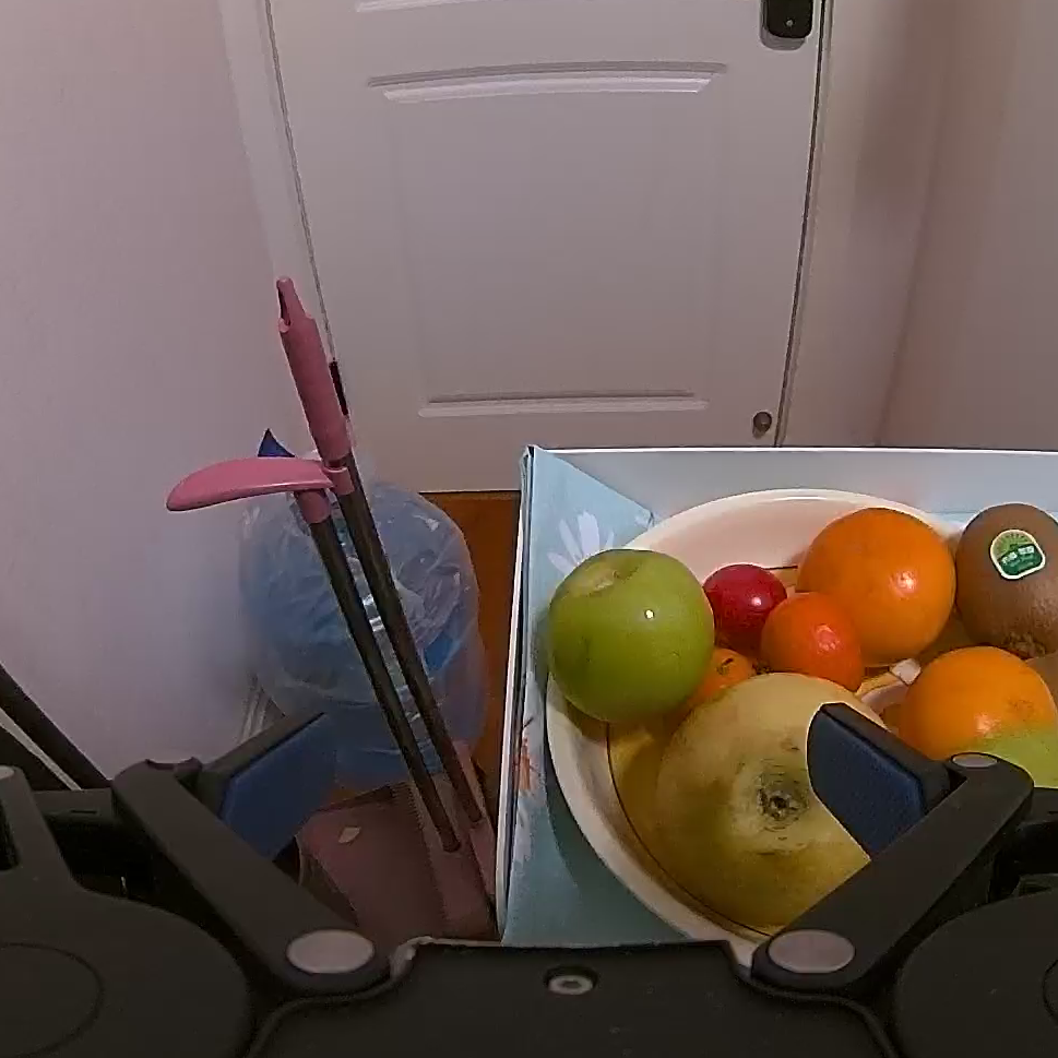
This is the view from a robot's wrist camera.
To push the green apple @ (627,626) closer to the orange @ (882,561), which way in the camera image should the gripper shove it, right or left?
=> right
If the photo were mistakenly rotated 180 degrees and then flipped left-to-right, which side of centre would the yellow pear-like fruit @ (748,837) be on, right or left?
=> right
